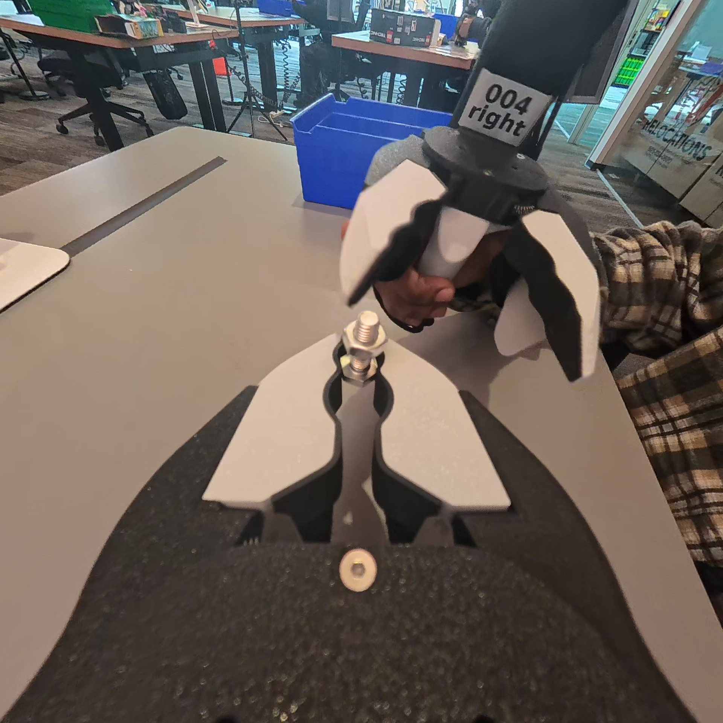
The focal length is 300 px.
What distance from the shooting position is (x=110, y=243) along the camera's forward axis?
1.166ft

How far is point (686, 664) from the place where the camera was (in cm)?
16.2

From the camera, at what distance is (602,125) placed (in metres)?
4.134

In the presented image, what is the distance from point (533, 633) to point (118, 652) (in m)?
0.057

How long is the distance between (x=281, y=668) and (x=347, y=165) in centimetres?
49.3

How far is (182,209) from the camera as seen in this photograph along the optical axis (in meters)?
0.423

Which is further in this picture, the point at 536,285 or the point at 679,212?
the point at 679,212

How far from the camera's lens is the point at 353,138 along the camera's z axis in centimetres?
39.1

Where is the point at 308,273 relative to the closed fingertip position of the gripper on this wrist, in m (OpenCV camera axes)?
(-0.061, -0.093, 0.212)

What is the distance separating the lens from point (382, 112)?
20.99 inches

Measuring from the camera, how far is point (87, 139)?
2473 mm

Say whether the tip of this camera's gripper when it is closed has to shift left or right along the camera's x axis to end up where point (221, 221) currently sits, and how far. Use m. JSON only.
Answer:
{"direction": "left", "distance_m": 0.189}

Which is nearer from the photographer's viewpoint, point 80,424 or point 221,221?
point 80,424

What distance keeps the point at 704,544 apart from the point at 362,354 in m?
0.314

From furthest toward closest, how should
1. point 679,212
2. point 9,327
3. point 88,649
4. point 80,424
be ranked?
point 679,212
point 9,327
point 80,424
point 88,649

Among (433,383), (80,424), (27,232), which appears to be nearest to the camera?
(433,383)

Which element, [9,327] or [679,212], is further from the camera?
[679,212]

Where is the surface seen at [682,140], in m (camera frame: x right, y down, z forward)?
(2.681, -1.842, 2.530)

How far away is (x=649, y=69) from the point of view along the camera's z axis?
275.9 centimetres

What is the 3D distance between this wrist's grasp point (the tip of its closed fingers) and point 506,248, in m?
0.088

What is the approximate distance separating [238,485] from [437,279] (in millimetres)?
161

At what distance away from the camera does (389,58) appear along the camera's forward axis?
1.397m

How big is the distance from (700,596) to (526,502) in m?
0.236

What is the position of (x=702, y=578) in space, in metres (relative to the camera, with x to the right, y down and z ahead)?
(0.248, 0.158, 0.220)

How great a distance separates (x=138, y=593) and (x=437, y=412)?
7.3cm

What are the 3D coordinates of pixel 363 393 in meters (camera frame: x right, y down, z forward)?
(0.002, 0.027, 0.255)

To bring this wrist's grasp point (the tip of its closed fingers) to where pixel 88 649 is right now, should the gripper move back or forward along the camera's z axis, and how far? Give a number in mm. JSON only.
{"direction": "back", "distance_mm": 100}
